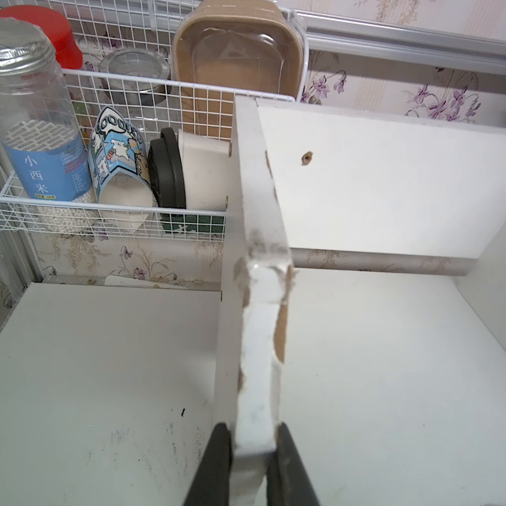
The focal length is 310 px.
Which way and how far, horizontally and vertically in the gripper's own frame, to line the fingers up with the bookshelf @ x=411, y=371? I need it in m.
0.094 metres to the right, 0.047 metres down
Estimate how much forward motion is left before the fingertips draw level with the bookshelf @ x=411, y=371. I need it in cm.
about 7.2 centimetres
